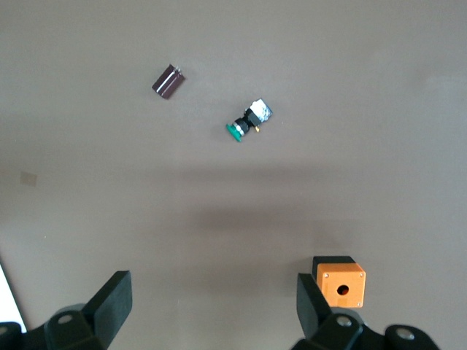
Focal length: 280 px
[request] Could you work out the full three-part move from my fingertips to the small dark block?
[A] 3.9 inches to the right / 7.2 inches down / 13.1 inches forward
[B] 3.9 inches to the left / 7.2 inches up / 13.1 inches forward
[C] 3.9 inches to the left / 7.2 inches down / 13.1 inches forward
[D] 3.9 inches to the right / 7.2 inches up / 13.1 inches forward
[reply] [B] 3.9 inches to the left / 7.2 inches up / 13.1 inches forward
[request] The gripper must shift which way to line up with the green-capped button, left or right?
[A] right
[B] left
[reply] [A] right
[request] The orange cube - right of the hand or not?
[A] No
[B] Yes
[reply] [B] Yes
[request] Does the TCP fall short of the green-capped button after 32 inches along its heading?
[A] Yes
[B] No
[reply] [B] No
